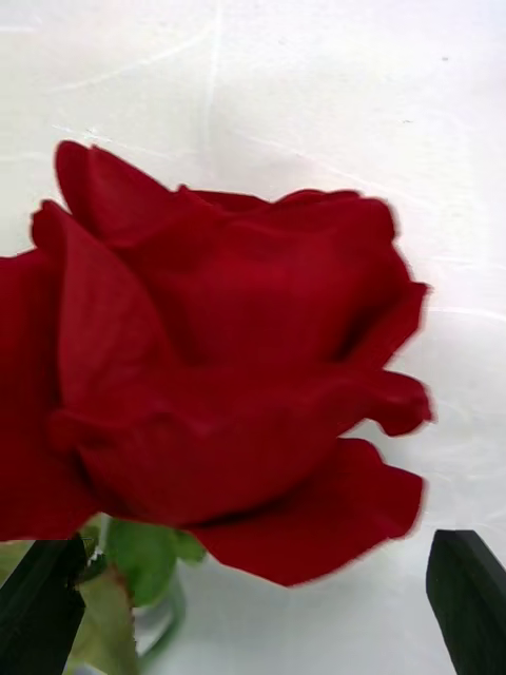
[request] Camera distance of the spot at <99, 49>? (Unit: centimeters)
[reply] 10.1 cm
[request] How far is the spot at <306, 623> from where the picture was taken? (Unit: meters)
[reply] 0.129 m
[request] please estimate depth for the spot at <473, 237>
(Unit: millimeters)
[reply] 106 mm
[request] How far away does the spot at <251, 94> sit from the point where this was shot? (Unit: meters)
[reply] 0.101 m
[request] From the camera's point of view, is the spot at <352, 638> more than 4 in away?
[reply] Yep
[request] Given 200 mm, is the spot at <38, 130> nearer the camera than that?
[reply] Yep
